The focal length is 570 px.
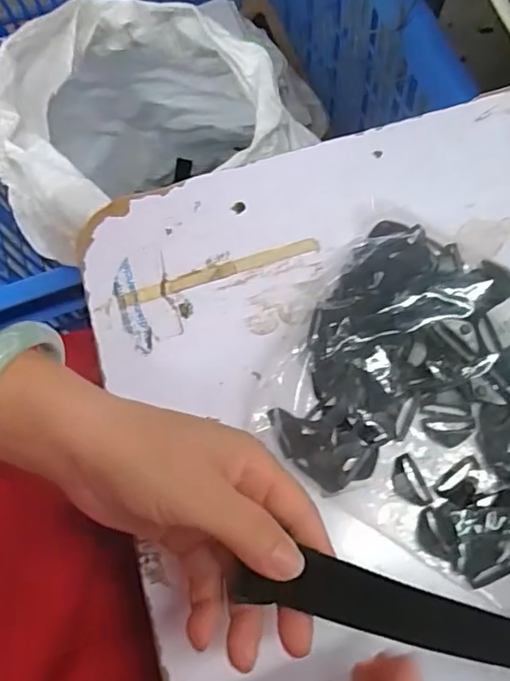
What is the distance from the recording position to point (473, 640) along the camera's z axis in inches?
8.60

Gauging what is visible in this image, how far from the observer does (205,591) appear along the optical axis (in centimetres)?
27.1

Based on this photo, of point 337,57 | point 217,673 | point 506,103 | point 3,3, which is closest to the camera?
point 217,673

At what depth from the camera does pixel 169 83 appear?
0.71 meters

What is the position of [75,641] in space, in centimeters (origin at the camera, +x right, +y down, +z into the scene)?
(-11.0, 18.6, 37.3)

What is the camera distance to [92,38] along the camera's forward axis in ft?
2.03

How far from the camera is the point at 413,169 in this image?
388 millimetres

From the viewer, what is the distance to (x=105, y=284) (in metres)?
0.38

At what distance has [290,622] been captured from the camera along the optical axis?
25.3cm

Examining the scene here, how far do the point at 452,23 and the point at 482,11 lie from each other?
0.08m

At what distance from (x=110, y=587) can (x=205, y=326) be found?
7.03 inches

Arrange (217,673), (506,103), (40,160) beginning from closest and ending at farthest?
(217,673) < (506,103) < (40,160)

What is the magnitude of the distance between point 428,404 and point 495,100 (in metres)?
0.23

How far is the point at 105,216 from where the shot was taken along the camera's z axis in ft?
1.29

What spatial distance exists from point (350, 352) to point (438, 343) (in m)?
0.05

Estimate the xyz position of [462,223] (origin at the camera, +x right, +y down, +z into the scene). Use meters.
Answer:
(0.139, -0.078, 0.370)

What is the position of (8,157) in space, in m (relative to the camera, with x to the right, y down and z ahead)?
(-0.209, -0.156, 0.499)

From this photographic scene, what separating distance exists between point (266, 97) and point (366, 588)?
0.44 m

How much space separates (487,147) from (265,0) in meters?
0.99

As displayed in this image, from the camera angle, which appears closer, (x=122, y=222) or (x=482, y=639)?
(x=482, y=639)

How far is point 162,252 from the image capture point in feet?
1.25

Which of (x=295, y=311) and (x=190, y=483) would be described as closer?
(x=190, y=483)

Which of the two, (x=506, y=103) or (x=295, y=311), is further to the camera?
(x=506, y=103)
